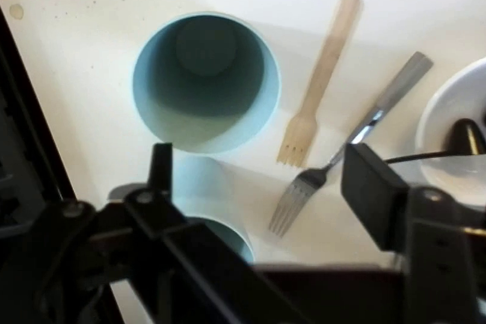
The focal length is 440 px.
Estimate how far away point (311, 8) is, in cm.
35.9
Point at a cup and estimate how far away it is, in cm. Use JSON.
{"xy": [207, 76], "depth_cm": 38.5}
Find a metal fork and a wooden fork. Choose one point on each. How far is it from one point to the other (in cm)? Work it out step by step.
Metal fork: pixel (308, 182), depth ≈ 41.4 cm
Wooden fork: pixel (303, 124), depth ≈ 39.7 cm
Gap across the image ≈ 5.5 cm
Depth gap = 41.4 - 39.7 = 1.7 cm
Total distance = sqrt(gap across the image^2 + depth gap^2) = sqrt(5.5^2 + 1.7^2) = 5.8 cm
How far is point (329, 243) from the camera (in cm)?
43.9
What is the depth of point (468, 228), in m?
0.110
